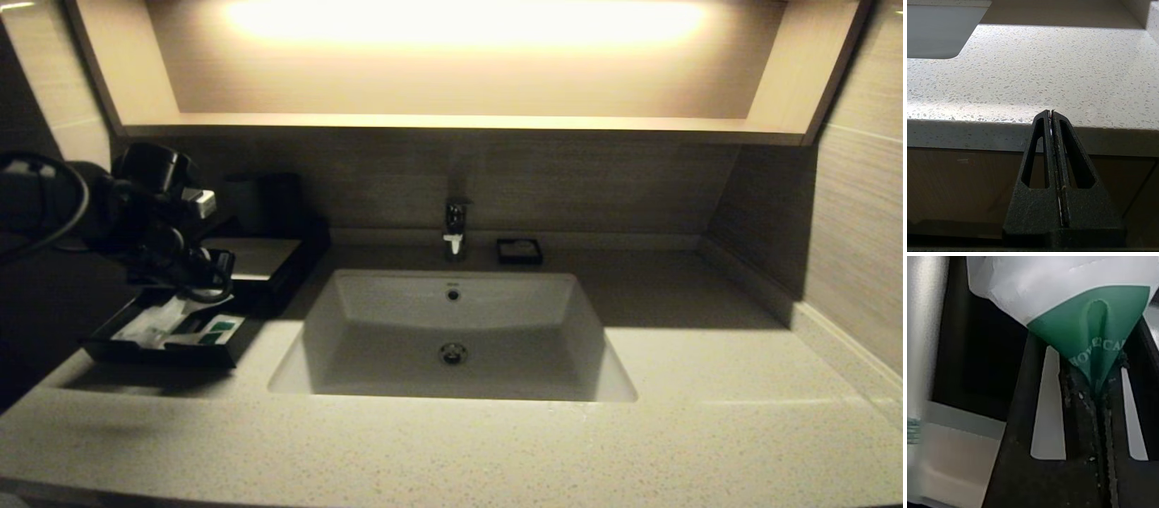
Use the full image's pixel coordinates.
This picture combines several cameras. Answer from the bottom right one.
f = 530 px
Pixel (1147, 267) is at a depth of 112 mm.
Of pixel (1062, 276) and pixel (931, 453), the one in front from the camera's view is pixel (1062, 276).
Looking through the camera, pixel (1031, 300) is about 112 mm away.
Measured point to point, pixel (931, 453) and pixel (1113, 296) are 109 mm apart.
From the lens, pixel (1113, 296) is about 109 mm away.
